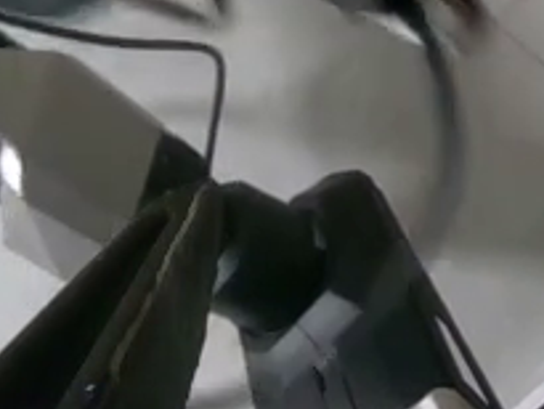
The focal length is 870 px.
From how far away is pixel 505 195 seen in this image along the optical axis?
2.482ft

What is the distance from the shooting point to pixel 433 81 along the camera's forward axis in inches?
26.71

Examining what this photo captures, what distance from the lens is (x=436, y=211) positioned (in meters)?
0.754

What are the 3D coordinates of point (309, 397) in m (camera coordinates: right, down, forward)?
(0.022, 0.113, 0.512)

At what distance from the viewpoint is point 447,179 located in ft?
2.418

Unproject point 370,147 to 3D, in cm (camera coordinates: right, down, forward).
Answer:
(7.9, -4.6, 70.5)

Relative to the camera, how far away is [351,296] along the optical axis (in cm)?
52.3

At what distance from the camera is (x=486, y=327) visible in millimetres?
861

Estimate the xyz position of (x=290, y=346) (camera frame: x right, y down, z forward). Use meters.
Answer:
(0.012, 0.087, 0.538)

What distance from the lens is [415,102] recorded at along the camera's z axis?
688mm

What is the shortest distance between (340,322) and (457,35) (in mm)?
266

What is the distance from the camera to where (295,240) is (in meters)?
0.538

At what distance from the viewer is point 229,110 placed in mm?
668
